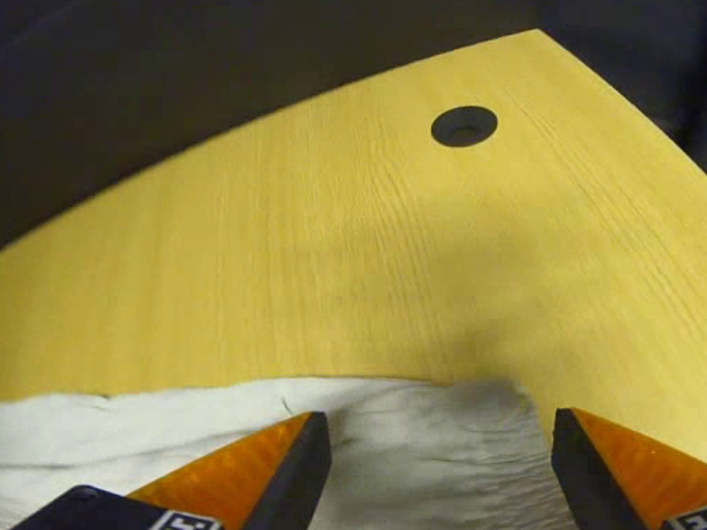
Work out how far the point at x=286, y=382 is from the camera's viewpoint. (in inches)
9.2 in
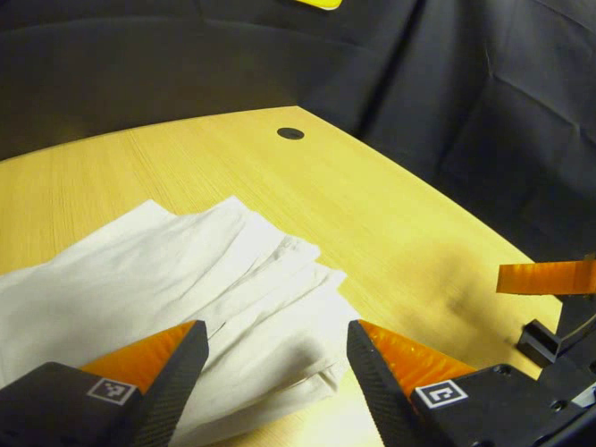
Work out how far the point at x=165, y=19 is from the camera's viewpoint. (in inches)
10.3 in
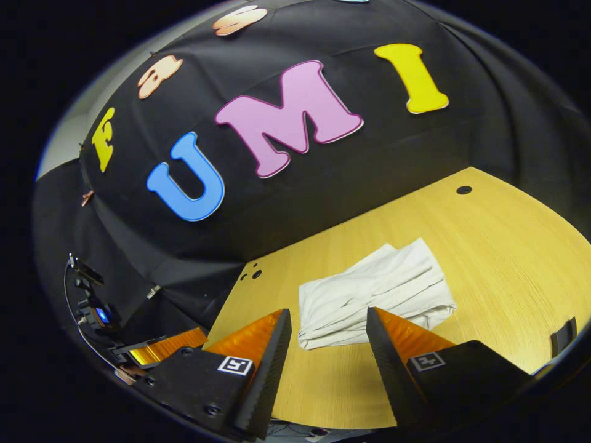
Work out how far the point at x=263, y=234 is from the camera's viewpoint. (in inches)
29.8 in
